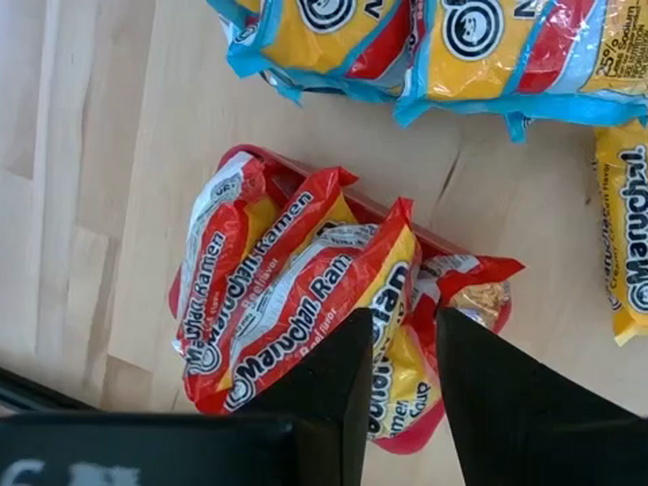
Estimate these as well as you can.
Weighing the spot at x=483, y=193 against the spot at x=62, y=378 for camera distance, the nearer is the spot at x=483, y=193.
The direct distance between the spot at x=43, y=101 and the spot at x=62, y=378 works out to 0.246 metres.
From the look of it, the spot at x=43, y=101 is 0.373 metres from the camera.
The Euclidean distance from the spot at x=479, y=110 to the spot at x=641, y=369 measures 0.223 metres.
Comparing the spot at x=479, y=110 with the spot at x=641, y=369, the nearer to the camera is the spot at x=479, y=110.
The range from the camera to the spot at x=251, y=169 is 0.245 metres.
The spot at x=439, y=249 appears at a camera distance of 0.233 metres.
